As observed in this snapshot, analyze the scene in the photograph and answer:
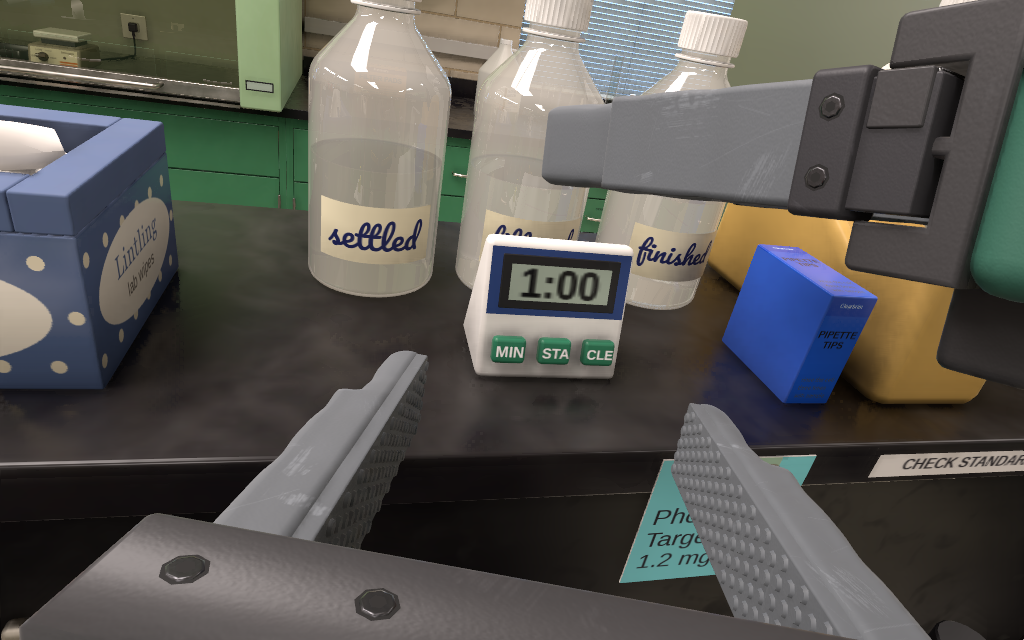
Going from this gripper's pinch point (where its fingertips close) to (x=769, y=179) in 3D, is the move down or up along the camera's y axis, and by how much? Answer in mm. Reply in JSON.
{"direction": "up", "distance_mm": 58}

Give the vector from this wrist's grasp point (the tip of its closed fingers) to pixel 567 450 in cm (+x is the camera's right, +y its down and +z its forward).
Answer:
(1.0, 2.3, 5.3)

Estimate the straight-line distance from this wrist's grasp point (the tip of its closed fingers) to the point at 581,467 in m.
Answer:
0.067

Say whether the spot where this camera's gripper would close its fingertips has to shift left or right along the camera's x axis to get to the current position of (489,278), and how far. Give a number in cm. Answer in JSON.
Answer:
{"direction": "left", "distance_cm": 2.2}

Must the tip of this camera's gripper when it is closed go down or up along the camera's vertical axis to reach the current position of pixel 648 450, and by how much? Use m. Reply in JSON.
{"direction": "down", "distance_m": 0.024}

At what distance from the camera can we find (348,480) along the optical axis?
10.6 cm

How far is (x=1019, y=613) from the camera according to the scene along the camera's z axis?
0.458 metres

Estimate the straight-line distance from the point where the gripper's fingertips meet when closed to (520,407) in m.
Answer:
0.074

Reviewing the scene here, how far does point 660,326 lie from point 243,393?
0.223 metres

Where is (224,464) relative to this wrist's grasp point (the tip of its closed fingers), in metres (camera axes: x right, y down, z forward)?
(-0.109, 0.020, 0.020)

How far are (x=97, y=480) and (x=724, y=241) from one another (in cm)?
38.2

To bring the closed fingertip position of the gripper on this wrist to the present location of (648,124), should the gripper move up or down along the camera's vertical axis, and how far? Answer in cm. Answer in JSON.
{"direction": "up", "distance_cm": 7.9}

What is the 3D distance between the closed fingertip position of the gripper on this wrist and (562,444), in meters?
0.060

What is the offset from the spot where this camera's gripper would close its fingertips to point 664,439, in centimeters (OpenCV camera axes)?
(5.2, 2.1, 6.9)

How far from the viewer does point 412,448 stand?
0.223 metres

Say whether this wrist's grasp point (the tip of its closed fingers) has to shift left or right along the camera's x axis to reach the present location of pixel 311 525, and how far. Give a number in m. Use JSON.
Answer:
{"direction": "left", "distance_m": 0.043}

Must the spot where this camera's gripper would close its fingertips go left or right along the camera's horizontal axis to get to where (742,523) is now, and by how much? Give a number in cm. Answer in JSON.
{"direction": "right", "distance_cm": 3.8}

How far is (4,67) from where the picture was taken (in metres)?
1.613

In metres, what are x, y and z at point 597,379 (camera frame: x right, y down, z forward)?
(0.041, 0.028, 0.286)

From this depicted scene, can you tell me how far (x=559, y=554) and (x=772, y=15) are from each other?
2.683 feet
